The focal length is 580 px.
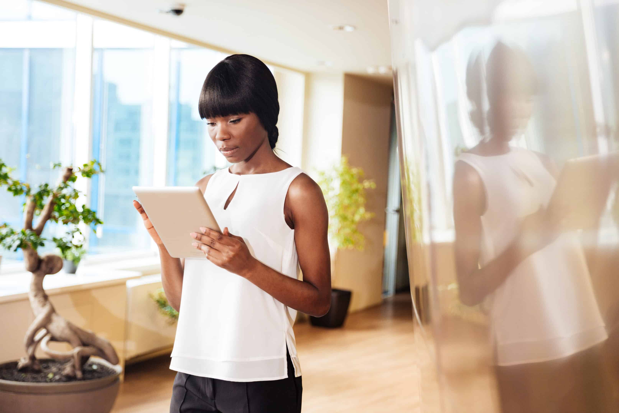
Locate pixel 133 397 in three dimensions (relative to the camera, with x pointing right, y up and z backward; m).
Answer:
(-1.01, -1.09, -3.31)

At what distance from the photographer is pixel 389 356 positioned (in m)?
4.42

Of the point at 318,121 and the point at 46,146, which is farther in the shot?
the point at 318,121

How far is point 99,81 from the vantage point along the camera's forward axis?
164 inches

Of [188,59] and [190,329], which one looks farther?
[188,59]

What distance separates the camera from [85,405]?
8.13 feet

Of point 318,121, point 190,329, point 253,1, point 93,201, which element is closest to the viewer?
point 190,329

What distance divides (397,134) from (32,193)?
2645 millimetres

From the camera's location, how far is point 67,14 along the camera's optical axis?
373 cm

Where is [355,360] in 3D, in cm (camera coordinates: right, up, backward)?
(34, -113, -426)

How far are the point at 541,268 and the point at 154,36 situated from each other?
4.45 m

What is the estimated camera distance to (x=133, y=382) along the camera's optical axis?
3.59m

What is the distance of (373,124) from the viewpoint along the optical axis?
20.3 feet

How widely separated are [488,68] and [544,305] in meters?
0.20

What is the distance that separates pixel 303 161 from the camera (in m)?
5.75

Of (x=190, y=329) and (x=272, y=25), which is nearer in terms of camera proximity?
(x=190, y=329)

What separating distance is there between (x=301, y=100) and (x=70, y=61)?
94.5 inches

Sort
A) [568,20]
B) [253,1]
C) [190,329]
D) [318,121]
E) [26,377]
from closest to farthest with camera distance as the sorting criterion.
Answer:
[568,20], [190,329], [26,377], [253,1], [318,121]

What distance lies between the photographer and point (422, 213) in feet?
1.65

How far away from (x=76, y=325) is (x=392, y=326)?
311 centimetres

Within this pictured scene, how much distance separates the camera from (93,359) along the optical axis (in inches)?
109

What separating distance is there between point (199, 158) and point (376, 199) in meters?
2.18

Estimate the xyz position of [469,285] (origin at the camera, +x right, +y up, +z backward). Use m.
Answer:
(0.13, -0.06, -0.47)
